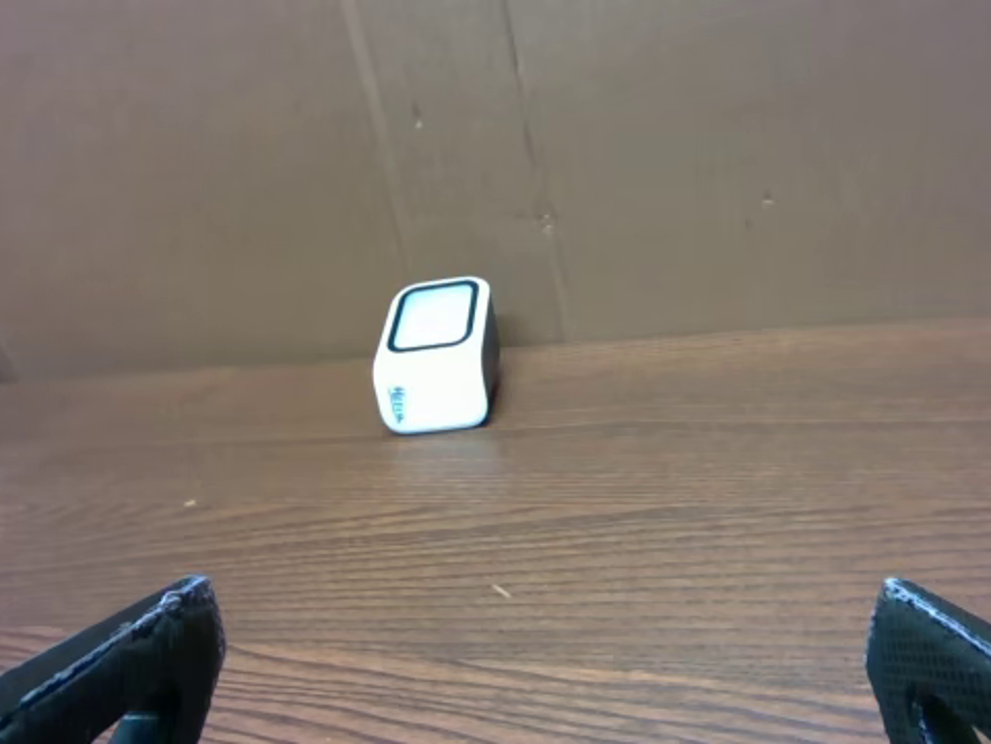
- lateral correction for the small white box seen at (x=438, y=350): left
- jaw tips to the small white box forward along the approach axis (millimeters): 417
